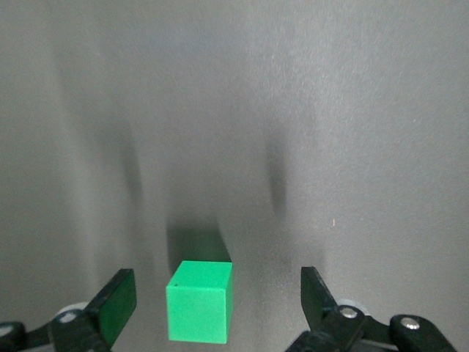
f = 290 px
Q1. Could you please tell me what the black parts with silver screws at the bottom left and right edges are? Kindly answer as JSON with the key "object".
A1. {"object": "gripper fingers"}

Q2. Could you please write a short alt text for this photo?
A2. A bright green block sits on a plain grey surface between two black gripper fingers.

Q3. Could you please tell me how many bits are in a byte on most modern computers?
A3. Eight bits

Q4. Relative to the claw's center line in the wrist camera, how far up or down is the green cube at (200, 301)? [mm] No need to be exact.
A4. down: 5

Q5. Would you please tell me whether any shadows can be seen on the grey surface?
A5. Yes, there are dark shadows on the grey surface.

